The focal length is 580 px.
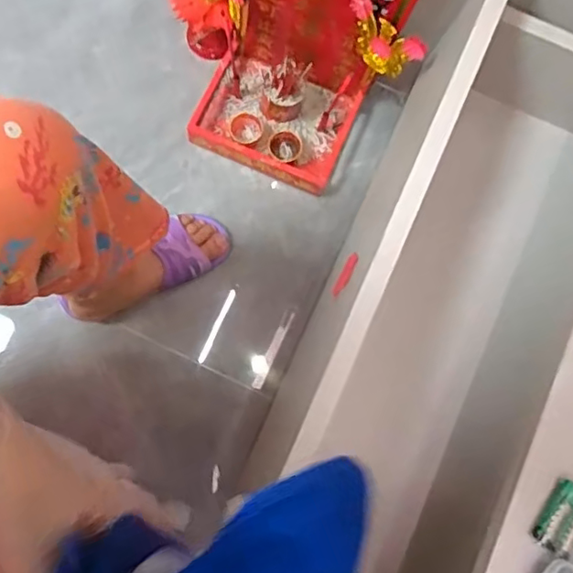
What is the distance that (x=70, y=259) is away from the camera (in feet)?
1.339

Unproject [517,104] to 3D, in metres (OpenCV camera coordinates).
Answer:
(0.274, -0.221, 0.719)

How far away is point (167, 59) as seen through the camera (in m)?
0.845

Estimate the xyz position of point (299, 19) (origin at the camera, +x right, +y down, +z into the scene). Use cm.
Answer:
(1.6, -36.1, 76.7)

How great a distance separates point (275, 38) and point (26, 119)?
0.560 m

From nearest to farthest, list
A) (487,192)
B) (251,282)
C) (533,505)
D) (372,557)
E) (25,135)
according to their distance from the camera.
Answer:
(25,135) → (533,505) → (372,557) → (487,192) → (251,282)

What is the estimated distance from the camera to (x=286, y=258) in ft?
2.659

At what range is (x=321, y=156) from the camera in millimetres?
830

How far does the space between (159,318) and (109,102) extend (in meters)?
0.325

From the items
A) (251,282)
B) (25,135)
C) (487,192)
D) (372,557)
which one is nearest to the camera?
(25,135)

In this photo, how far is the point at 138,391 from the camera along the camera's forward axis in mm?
767

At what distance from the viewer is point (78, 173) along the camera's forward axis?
36.8cm

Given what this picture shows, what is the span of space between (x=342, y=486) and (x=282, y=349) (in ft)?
1.761

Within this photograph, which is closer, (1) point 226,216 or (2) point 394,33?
(2) point 394,33

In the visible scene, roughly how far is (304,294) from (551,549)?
43.7 centimetres

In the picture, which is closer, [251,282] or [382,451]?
[382,451]

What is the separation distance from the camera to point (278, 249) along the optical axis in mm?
811

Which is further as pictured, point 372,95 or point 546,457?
point 372,95

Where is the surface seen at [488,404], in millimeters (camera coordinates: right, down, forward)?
(230, 134, 715)

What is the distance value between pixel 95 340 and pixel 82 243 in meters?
0.373

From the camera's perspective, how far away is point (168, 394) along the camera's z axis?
769mm

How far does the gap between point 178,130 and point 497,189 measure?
16.97 inches

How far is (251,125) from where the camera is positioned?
815mm
